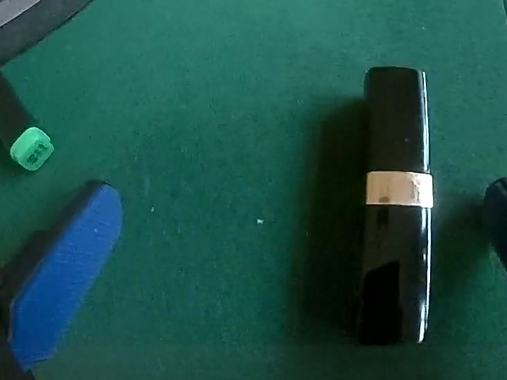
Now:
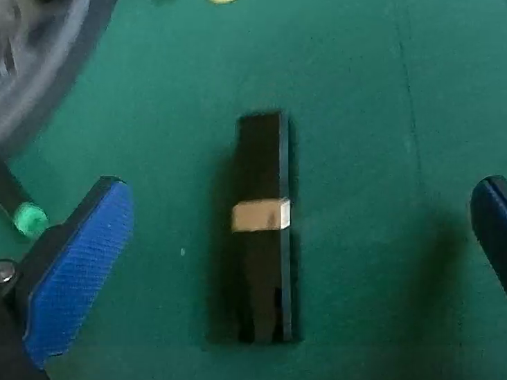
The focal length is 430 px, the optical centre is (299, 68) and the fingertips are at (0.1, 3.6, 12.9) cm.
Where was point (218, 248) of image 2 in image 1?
[313, 221]
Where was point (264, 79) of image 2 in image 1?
[373, 32]
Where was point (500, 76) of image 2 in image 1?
out of view
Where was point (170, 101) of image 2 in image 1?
[253, 31]
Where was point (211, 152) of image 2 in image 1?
[309, 103]
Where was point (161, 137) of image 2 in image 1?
[239, 71]
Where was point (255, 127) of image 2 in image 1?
[389, 82]
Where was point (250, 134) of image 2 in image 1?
[381, 90]
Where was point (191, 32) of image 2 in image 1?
out of view
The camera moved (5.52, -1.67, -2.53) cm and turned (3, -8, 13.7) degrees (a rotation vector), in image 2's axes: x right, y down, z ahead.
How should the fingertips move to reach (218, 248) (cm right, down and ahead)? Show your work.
Same point in image 1: (313, 221)
Lens distortion: large, but it has little effect on this depth
Without the rotation = (313, 221) rotated by (-3, 8, -13.7) degrees = (415, 235)
Shift in x = 415 - 218 = 197 px
Pixels from centre = 415 - 299 = 116 px
Depth = (focal length * move right - pixels from centre * move ahead) / shift = (430 * 5.52 - 116 * (-2.53)) / 197 = (2373.6 - (-293.48)) / 197 = 2667.08 / 197 = 13.5 cm
Right of the camera ≈ -2.8 cm
Down from the camera ≈ 6.1 cm
From the fingertips = (right, down, depth) - fingertips = (-2.8, 6.1, 13.5) - (0.1, 3.6, 12.9) = (-2.9, 2.5, 0.6) cm
Is that point where the fingertips would close? no
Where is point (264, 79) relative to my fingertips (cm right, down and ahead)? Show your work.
Same point in image 1: (373, 32)
Lens distortion: small
Without the rotation = (373, 32) rotated by (-3, 8, -13.7) degrees = (427, 29)
Shift in x = 427 - 264 = 163 px
Pixels from centre = 427 - 299 = 128 px
Depth = (focal length * move right - pixels from centre * move ahead) / shift = (430 * 5.52 - 128 * (-2.53)) / 163 = (2373.6 - (-323.84)) / 163 = 2697.44 / 163 = 16.5 cm
Right of the camera = (x - centre x) * depth / focal length = (264 - 299) * 16.5 / 430 = -1.3 cm
Down from the camera = (y - centre y) * depth / focal length = (79 - 68) * 16.5 / 430 = 0.4 cm
From the fingertips = (right, down, depth) - fingertips = (-1.3, 0.4, 16.5) - (0.1, 3.6, 12.9) = (-1.4, -3.2, 3.6) cm
Is that point where the fingertips would close? no
